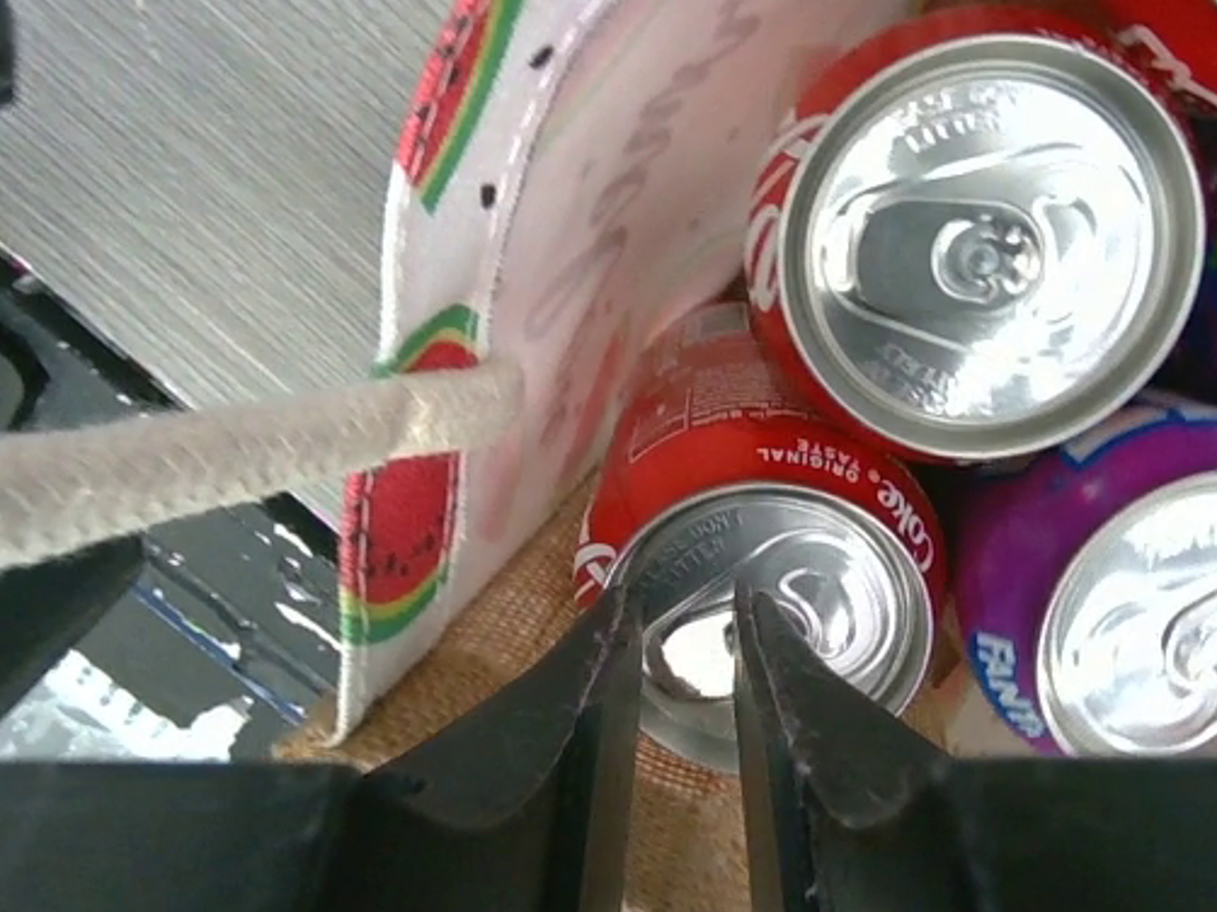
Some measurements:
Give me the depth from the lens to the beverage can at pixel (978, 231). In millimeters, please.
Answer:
Roughly 122 mm.
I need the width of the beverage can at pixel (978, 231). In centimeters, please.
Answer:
That'd be about 6.0 cm.
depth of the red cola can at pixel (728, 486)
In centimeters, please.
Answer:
Roughly 13.9 cm from the viewpoint.
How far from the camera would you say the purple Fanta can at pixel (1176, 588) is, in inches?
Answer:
Its depth is about 5.4 in.
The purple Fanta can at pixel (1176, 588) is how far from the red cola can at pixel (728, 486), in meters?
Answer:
0.066 m
